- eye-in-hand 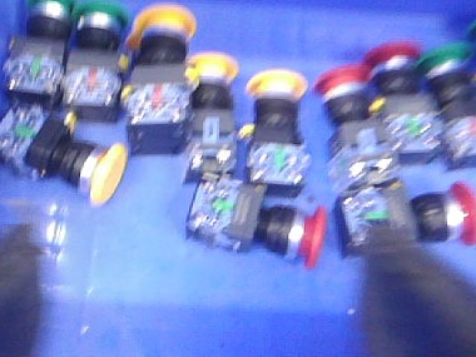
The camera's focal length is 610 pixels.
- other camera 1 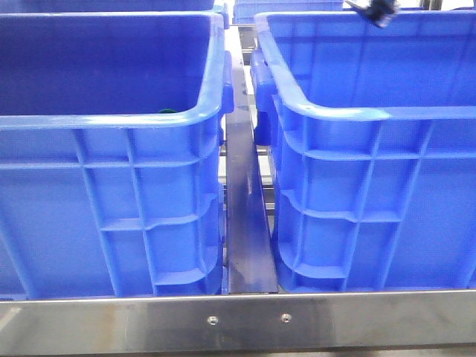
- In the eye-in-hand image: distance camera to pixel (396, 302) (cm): 10
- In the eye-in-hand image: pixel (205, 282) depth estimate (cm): 37
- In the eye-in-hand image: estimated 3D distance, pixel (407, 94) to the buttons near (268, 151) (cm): 10
